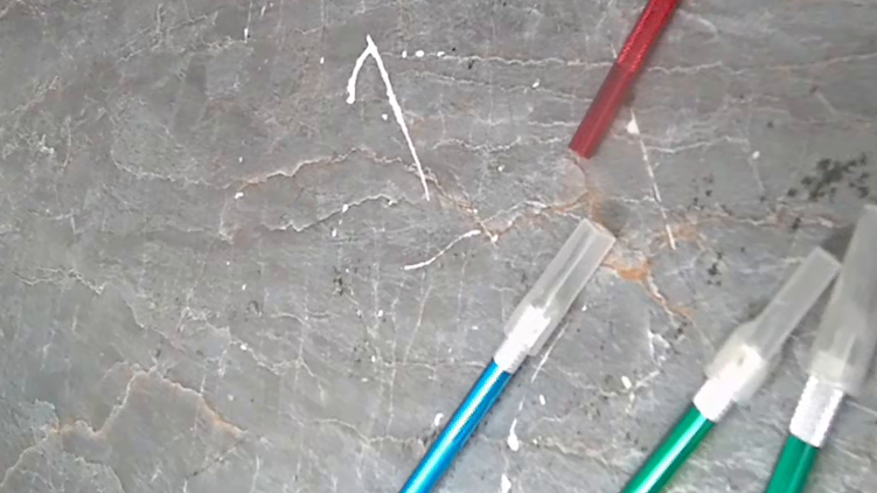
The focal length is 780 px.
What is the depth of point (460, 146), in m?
0.265
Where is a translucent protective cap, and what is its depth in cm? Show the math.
Position in the image: (742, 363)
Edge pixels: (699, 411), (834, 258)
Size in the image = √((834 − 699)² + (411 − 258)²) = 204 px
True size ≈ 4.7 cm
Distance from the camera = focal length × true size / size in the image = 780 × 4.7 / 204 = 18.0 cm
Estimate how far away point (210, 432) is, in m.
0.310
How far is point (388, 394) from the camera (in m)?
0.263
